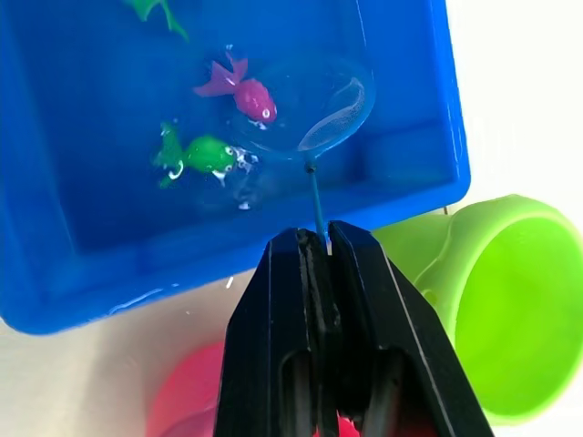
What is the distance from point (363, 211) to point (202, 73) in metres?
0.106

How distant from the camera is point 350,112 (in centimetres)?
16.7

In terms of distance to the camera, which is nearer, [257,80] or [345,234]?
[345,234]

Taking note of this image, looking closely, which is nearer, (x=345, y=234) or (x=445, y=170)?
(x=345, y=234)

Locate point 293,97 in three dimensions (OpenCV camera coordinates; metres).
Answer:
(0.001, -0.064, 0.193)

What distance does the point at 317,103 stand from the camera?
7.75 inches

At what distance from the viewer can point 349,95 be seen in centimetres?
17.7

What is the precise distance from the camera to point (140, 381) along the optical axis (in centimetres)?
19.1

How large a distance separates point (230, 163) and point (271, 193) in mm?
28

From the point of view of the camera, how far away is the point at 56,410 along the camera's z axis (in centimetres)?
17.6

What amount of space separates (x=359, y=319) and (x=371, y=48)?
0.185m

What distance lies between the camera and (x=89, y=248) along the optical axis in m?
0.164

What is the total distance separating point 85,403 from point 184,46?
0.617ft

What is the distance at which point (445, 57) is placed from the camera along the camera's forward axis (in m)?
0.174

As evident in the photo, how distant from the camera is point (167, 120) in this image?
17.4 centimetres

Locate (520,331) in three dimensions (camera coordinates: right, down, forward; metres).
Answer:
(0.146, 0.074, 0.225)

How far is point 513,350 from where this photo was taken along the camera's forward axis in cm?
22.2

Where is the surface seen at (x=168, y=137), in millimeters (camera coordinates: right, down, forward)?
(-61, -39, 175)

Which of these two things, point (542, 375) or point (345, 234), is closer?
point (345, 234)

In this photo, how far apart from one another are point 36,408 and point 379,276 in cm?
19.6

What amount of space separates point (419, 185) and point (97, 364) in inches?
7.57
